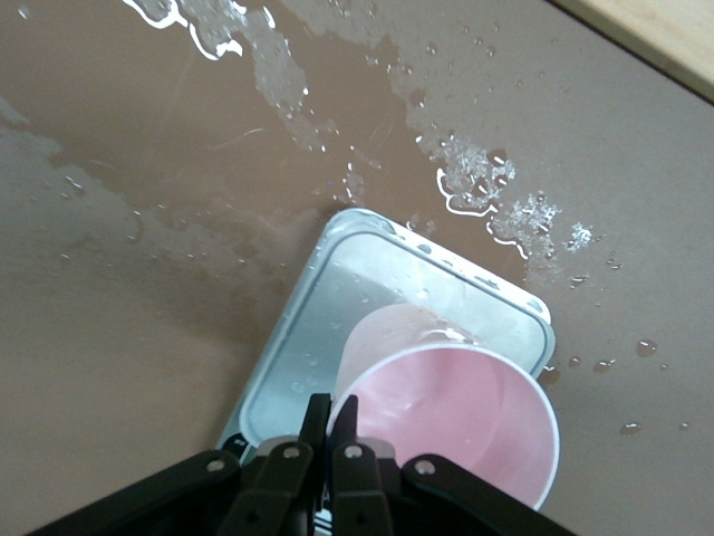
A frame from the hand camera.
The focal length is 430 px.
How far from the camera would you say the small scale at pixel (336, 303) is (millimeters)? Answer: 228
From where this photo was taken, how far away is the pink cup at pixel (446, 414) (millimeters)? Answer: 213
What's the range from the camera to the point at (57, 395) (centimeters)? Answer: 27.6
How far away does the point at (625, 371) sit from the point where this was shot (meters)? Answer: 0.287
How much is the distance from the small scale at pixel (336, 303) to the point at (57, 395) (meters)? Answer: 0.199
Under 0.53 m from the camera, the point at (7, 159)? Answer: yes
